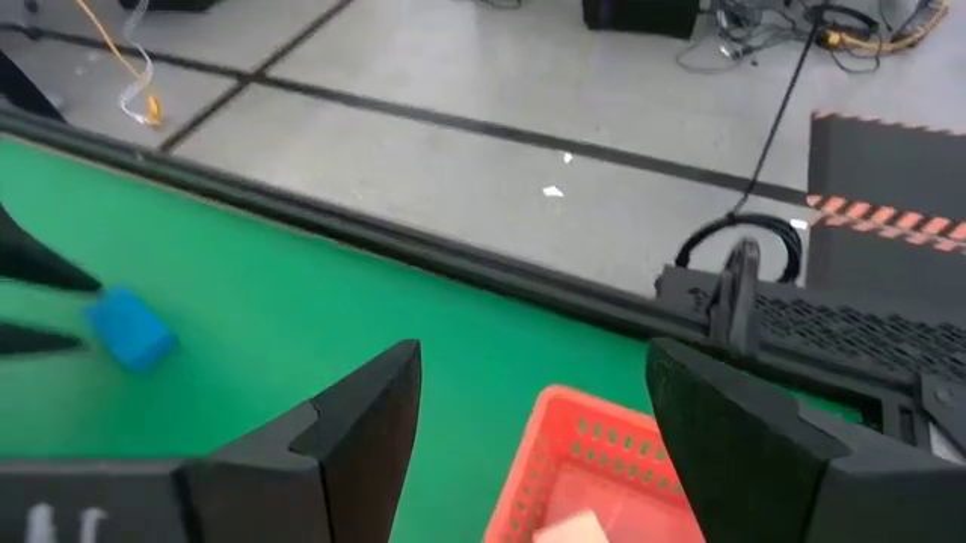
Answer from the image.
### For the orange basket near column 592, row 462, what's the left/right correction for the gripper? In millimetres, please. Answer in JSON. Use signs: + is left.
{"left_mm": -40}

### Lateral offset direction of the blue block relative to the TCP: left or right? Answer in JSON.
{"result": "left"}

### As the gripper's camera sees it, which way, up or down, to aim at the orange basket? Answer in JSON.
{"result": "down"}

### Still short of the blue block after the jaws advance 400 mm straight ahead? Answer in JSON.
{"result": false}

